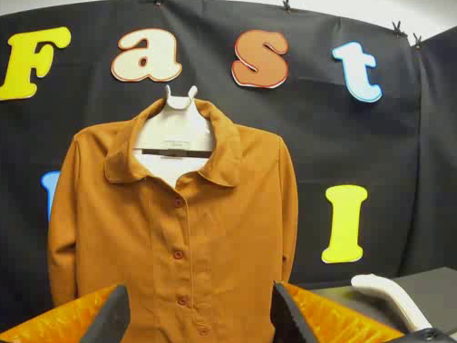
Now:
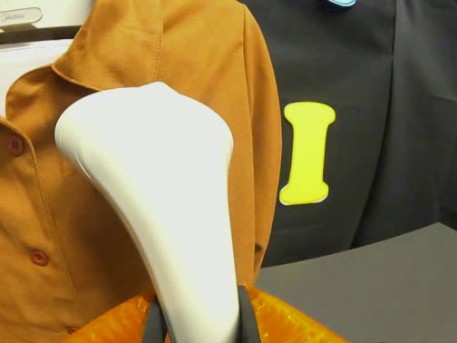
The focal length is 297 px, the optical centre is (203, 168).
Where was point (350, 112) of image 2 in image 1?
[381, 190]
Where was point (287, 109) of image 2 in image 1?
[328, 191]
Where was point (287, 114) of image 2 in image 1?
[328, 195]
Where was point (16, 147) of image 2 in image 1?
[179, 203]
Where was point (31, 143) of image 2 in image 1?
[186, 203]
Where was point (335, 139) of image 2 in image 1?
[367, 212]
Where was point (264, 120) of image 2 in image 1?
[289, 203]
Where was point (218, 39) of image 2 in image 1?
[266, 159]
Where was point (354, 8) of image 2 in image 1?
[381, 101]
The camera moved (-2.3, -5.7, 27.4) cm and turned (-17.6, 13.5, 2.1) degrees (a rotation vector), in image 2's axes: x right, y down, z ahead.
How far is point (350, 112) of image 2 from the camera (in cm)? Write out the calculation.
Same point in image 1: (381, 190)
Lens distortion: too large to triangulate
Estimated depth ≈ 80.3 cm
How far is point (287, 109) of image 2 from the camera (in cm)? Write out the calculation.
Same point in image 1: (328, 191)
Lens distortion: too large to triangulate
Estimated depth ≈ 73.9 cm
